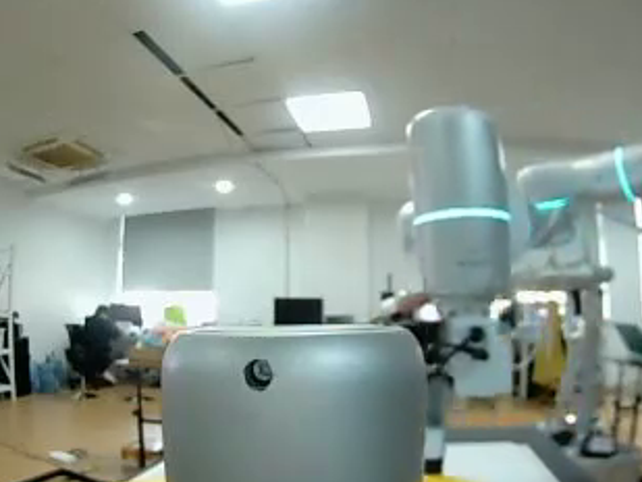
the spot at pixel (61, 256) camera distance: 497.8cm.
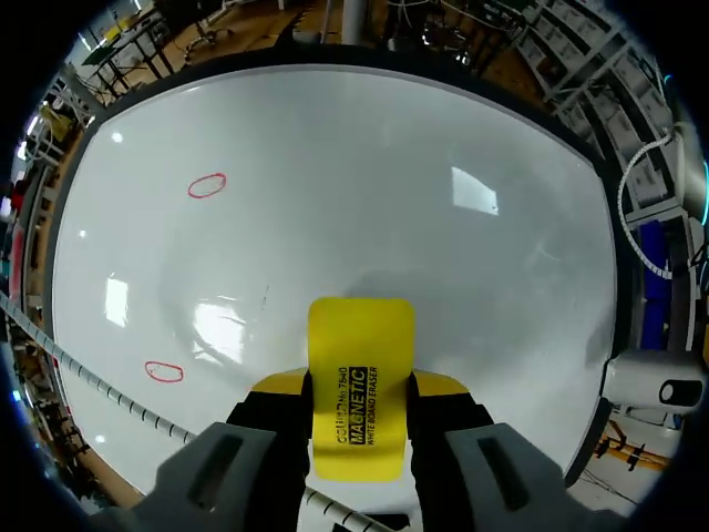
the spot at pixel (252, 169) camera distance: 15.3cm.
